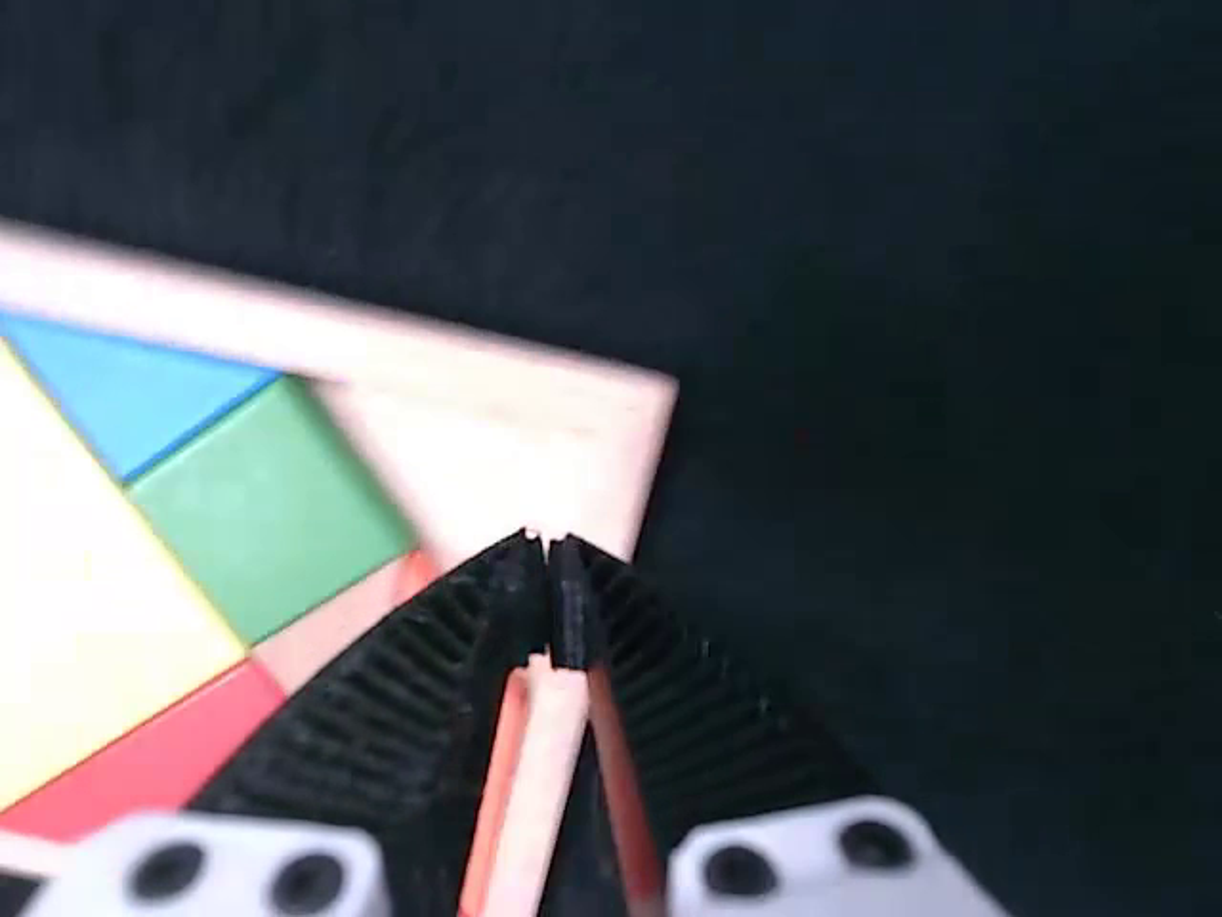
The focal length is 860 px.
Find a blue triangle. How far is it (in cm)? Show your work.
Position in the image: (144, 390)
Opposite edges: (112, 470), (140, 341)
Size in the image = √((140 − 112)² + (470 − 341)²) = 132 px
Actual size ≈ 2.3 cm
Depth = focal length × actual size ÷ size in the image = 860 × 2.3 ÷ 132 = 15.0 cm
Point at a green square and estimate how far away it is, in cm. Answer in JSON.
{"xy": [268, 505], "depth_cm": 15.3}
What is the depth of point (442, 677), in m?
0.10
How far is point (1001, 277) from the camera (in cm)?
14.3
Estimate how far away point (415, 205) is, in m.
0.14
